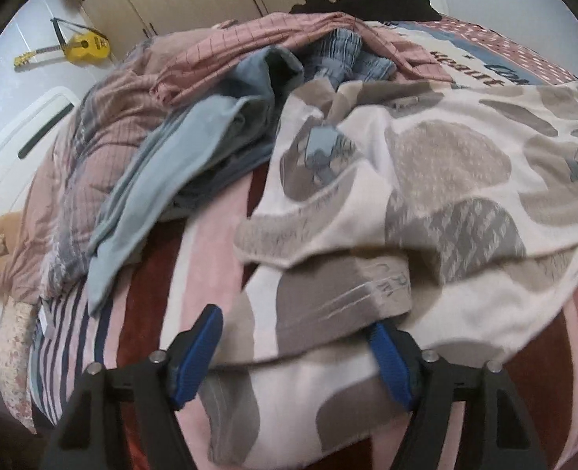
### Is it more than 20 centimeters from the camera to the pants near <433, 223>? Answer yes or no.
No

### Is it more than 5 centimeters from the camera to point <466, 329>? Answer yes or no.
Yes

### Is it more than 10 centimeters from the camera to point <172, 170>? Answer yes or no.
Yes

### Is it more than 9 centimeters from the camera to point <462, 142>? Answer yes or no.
Yes

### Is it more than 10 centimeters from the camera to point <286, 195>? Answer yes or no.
Yes

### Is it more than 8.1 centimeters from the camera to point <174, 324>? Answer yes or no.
Yes

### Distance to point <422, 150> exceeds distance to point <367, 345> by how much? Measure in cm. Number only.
4.4

